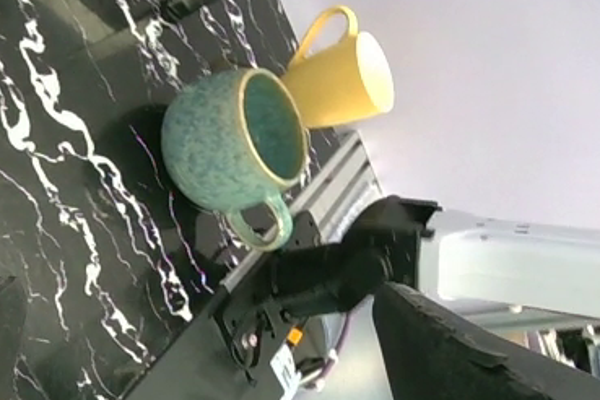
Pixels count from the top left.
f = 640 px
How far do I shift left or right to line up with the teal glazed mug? It comes to 2.0 centimetres to the right.
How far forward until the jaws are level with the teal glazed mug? 24.5 centimetres along the approach axis.
